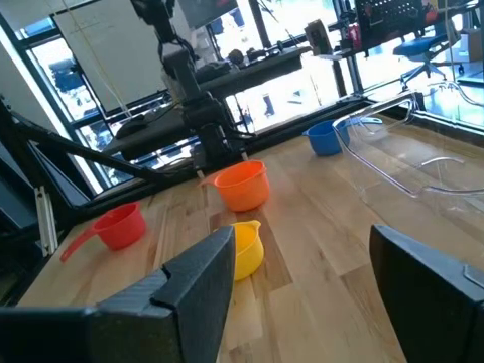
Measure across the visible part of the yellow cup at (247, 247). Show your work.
Physical span ≈ 6.5 cm
Opposite edges: (247, 222), (249, 274)
Span in pixels = √((249 - 247)² + (274 - 222)²) = 52 px
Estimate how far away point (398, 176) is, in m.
0.468
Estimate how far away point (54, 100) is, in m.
3.376
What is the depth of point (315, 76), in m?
3.375
